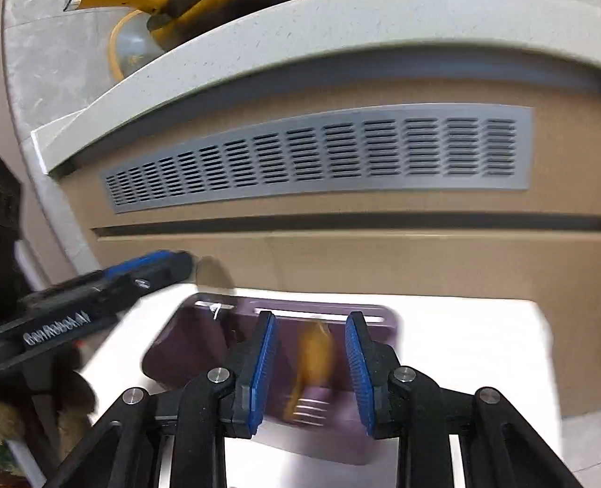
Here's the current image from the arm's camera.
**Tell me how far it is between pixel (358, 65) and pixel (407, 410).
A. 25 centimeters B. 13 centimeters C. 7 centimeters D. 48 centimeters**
A

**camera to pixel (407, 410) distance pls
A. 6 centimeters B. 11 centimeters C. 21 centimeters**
A

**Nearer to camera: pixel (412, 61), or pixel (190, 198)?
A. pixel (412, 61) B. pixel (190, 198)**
A

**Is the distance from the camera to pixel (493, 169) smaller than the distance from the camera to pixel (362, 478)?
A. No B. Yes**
A

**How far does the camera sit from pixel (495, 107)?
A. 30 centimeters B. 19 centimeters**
B

